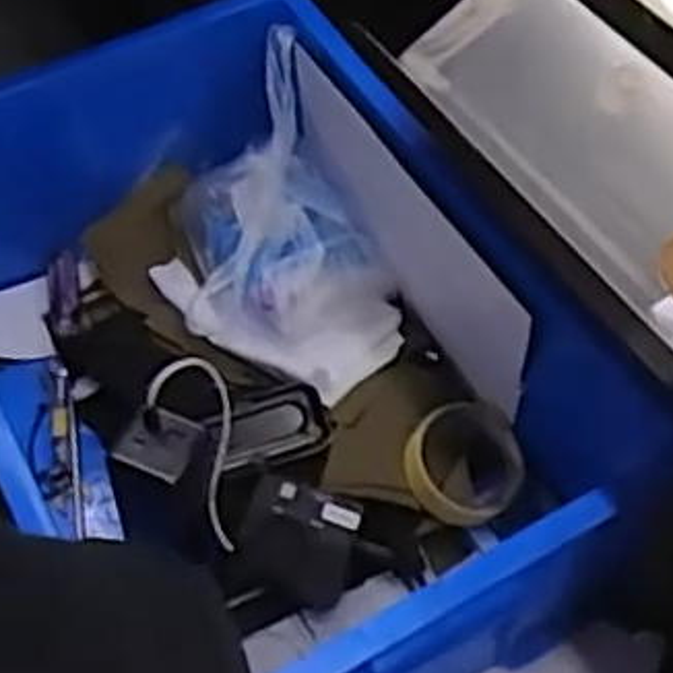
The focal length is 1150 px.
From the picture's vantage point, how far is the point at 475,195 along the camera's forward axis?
0.738 m

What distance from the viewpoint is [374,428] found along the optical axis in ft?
2.693

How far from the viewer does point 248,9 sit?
33.87 inches

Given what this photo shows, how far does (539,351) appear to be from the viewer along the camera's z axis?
2.481 feet

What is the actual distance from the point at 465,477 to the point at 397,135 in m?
0.243

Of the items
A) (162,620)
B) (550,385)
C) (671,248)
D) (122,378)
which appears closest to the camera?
(671,248)

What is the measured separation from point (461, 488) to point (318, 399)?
12.0 cm

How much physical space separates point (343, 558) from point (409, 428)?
0.102 meters

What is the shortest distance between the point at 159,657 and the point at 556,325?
0.322 metres

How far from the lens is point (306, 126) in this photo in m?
0.920

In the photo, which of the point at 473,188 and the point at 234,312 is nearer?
the point at 473,188

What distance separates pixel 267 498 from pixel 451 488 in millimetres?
126

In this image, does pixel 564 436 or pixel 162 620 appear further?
pixel 564 436

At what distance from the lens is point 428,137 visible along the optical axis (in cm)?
75.3

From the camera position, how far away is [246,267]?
87.9 centimetres

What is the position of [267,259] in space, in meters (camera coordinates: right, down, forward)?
(-0.052, -0.059, 0.871)

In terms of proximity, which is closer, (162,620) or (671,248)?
(671,248)

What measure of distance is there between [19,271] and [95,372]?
129mm

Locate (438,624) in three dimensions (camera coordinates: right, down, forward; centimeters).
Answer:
(5.4, 15.0, 60.6)

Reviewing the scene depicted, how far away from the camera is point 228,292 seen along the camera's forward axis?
34.82 inches

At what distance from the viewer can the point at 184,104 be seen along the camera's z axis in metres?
0.922

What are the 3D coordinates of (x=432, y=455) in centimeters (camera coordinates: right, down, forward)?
(6.6, 8.2, 79.7)

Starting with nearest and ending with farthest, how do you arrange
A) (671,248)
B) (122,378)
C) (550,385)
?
(671,248)
(550,385)
(122,378)
